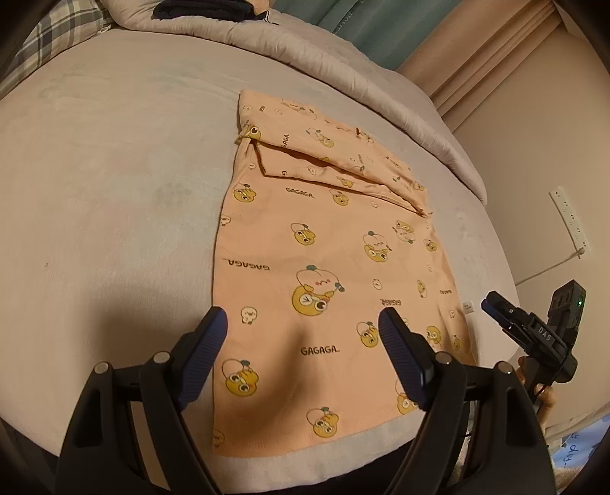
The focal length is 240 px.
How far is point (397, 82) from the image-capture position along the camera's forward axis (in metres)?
0.86

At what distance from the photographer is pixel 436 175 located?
57.7 centimetres

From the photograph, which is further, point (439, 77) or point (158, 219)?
point (439, 77)

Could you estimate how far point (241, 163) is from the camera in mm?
219

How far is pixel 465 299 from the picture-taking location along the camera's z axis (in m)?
0.34

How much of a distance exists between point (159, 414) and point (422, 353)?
9.1 centimetres

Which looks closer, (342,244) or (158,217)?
(158,217)

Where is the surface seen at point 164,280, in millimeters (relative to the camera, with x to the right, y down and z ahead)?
(-96, 22, 137)

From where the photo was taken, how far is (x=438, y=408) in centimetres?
4.7

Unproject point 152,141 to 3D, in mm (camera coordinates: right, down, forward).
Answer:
(-154, -108, 179)

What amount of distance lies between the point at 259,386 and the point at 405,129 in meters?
0.74

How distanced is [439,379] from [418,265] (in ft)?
0.82

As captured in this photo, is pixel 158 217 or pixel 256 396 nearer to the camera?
pixel 256 396

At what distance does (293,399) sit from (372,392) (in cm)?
7.3

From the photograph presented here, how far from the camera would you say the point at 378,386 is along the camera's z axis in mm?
169

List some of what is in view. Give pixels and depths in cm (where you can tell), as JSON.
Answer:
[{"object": "thick band", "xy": [324, 152]}, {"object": "peach garment", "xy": [328, 274], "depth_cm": 19.5}, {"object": "bed sheet", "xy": [114, 190], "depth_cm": 14.0}, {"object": "power strip", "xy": [572, 225]}]

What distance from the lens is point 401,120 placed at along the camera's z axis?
1.883 ft

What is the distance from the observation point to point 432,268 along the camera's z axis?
30.8cm
